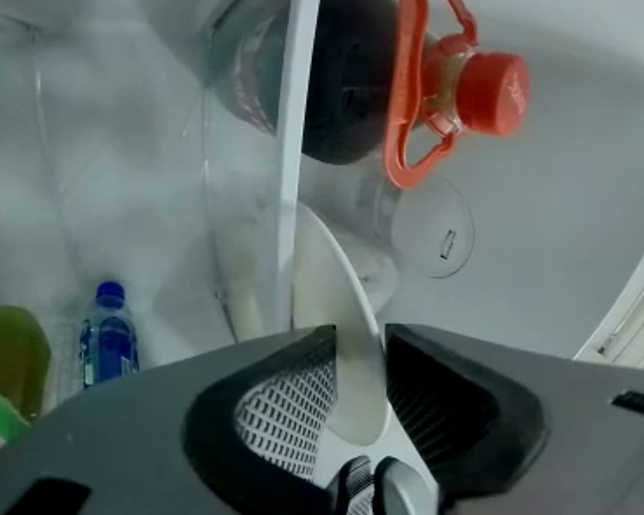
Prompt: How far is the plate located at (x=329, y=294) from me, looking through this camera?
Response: Approximately 0.114 meters.

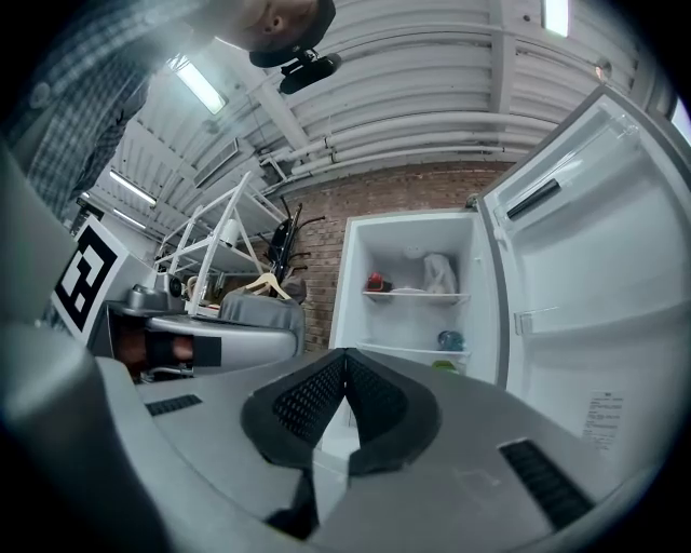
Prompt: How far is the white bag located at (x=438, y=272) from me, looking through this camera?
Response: Approximately 0.647 meters.

